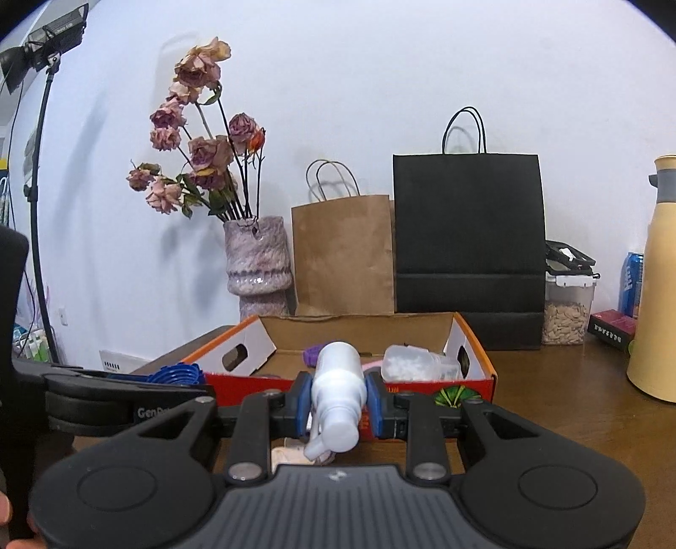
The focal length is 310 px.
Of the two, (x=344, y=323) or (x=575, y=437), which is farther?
(x=344, y=323)

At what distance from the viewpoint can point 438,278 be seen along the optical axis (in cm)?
49.3

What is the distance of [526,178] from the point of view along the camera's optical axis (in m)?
0.412

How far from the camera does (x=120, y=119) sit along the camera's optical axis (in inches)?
29.68

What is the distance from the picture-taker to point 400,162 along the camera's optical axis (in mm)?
477

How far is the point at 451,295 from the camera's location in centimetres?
49.1

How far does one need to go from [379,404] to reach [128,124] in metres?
1.164

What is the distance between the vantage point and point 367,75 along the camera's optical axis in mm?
536

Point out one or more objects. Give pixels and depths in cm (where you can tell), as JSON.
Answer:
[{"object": "white spray bottle", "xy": [339, 393], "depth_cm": 12.0}, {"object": "box", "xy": [478, 381], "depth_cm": 25.0}, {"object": "cream thermos", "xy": [656, 278]}, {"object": "seed jar", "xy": [568, 313], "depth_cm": 44.0}]

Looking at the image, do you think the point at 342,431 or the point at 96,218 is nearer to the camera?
the point at 342,431

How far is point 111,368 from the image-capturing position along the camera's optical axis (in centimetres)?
101.6

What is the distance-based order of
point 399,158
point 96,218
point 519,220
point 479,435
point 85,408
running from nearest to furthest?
point 479,435 < point 85,408 < point 519,220 < point 399,158 < point 96,218

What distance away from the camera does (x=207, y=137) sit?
66.8 cm

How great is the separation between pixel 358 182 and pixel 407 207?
0.537 feet

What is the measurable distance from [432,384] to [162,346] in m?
0.912

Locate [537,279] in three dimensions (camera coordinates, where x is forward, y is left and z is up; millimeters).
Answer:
(438, -322, 42)

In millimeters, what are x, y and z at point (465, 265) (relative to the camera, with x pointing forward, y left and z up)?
(475, -203, 63)

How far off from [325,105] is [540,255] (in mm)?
519
